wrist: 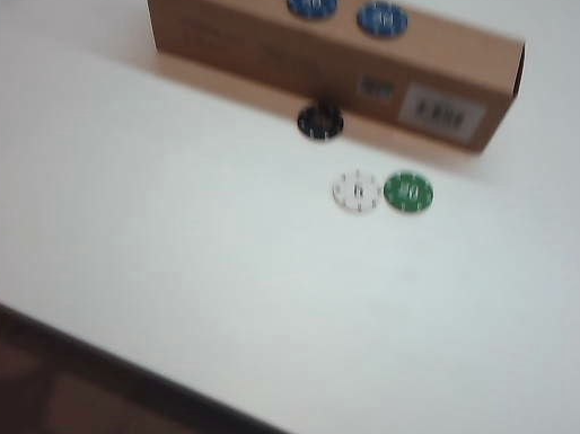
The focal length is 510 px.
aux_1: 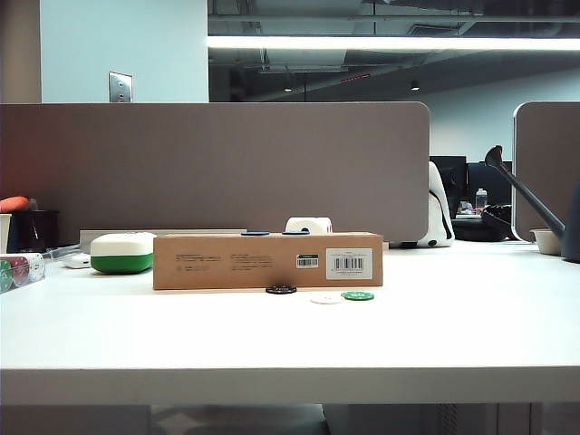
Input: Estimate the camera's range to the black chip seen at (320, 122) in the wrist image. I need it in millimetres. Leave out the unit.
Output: 427
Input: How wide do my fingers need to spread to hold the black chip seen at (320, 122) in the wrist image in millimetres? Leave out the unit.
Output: 39
